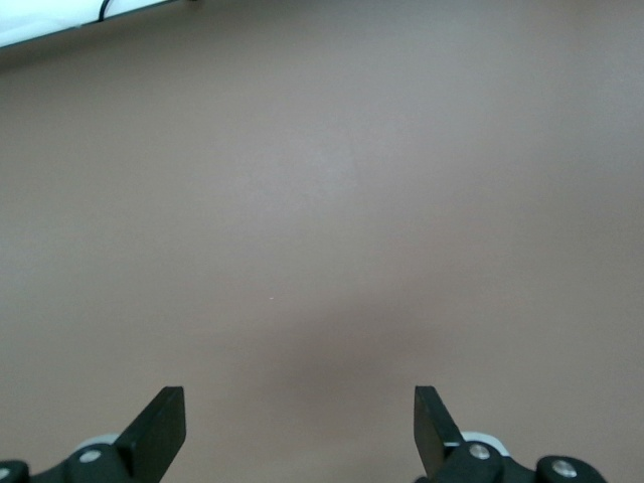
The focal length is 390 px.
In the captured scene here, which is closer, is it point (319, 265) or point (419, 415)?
point (419, 415)

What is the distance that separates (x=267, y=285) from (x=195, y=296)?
10.9 cm

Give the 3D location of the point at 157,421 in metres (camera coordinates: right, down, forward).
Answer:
(-0.055, 0.057, 0.127)

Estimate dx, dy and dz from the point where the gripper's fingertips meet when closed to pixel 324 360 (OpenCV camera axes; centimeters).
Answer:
(0.9, 11.2, 42.6)

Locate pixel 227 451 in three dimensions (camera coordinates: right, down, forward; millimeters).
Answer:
(-150, 316, 596)

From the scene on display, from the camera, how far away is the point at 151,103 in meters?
0.574

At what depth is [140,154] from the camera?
57.7 cm

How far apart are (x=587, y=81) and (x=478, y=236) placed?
0.280 metres

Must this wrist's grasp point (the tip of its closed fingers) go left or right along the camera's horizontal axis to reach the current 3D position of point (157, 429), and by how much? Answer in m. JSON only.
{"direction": "left", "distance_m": 0.044}

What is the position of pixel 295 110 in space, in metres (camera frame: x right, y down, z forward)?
(-0.044, -0.200, 0.574)

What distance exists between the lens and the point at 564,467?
0.310 feet

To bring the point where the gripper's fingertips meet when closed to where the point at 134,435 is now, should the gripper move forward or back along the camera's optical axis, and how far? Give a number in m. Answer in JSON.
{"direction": "back", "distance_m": 0.047}

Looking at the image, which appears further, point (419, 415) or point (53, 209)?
point (53, 209)

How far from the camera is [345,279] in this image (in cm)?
58.5

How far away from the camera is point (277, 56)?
571 millimetres

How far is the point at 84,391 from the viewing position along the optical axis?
1.946ft

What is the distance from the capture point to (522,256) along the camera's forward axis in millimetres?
582

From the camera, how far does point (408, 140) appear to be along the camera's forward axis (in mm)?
576

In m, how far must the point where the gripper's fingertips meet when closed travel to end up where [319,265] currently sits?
0.421

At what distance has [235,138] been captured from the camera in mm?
576

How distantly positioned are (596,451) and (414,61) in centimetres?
65.3

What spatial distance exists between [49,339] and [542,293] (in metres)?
0.752

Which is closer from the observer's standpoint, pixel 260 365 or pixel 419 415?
pixel 419 415

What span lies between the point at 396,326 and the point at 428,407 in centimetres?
46.5

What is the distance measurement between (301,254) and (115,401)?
14.42 inches
